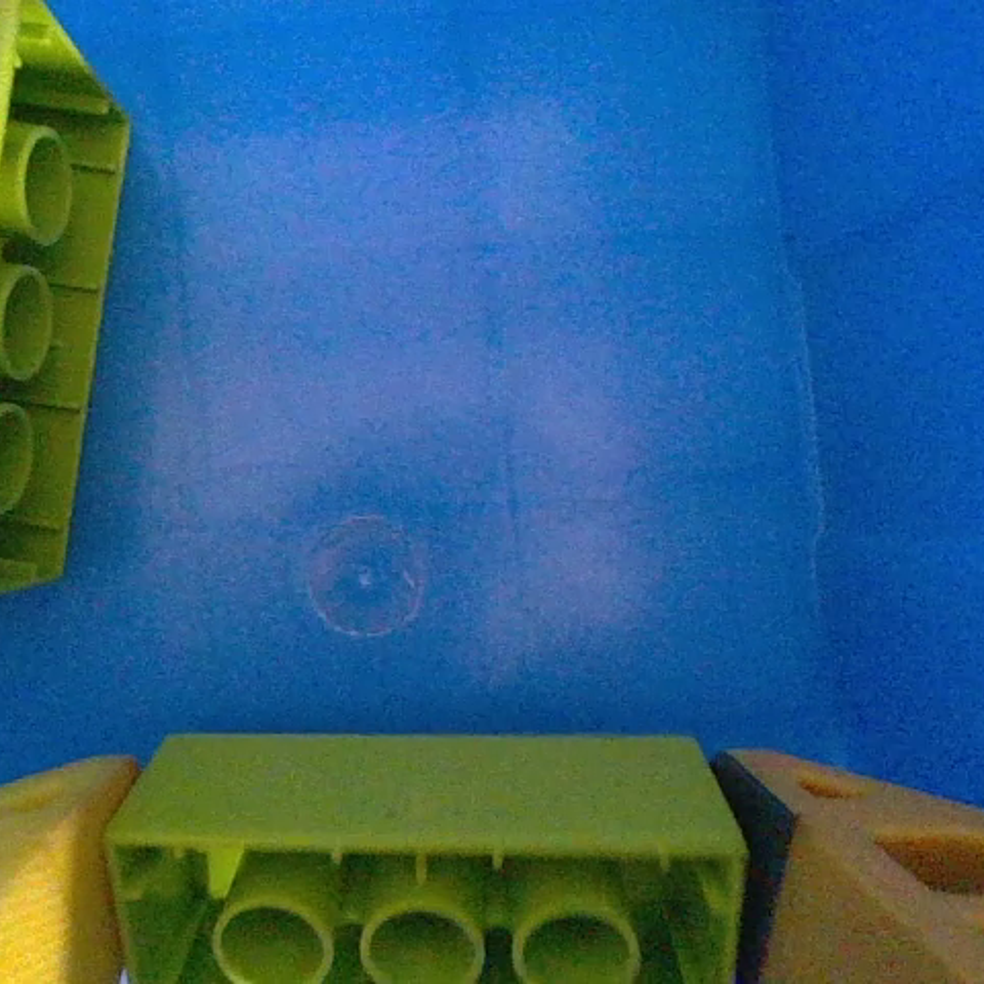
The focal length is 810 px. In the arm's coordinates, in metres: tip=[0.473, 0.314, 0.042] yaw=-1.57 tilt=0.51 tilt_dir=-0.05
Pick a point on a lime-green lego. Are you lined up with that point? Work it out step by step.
Lime-green lego: at (275, 859)
Going straight down, the gripper lands at: (427, 798)
Gap right in the image ≈ -0.016 m
Gap up in the image ≈ -0.003 m
Image right, in the arm's axes = (cos(yaw), sin(yaw)) = (cos(-1.57), sin(-1.57)) = (0.001, -1.000)
Image up, in the arm's axes = (-sin(yaw), cos(yaw)) = (1.000, 0.001)
Move = gap right · image right + gap up · image up = -0.016 · (0.001, -1.000) + (-0.003) · (1.000, 0.001) = (-0.003, 0.016) m
Target = tip + move = (0.473, 0.314) + (-0.003, 0.016) = (0.470, 0.330) m
Length of the move = √((-0.003)² + 0.016²) = 0.016 m
Lined up (within 0.02 m)? 0.016 < 0.02, so yes
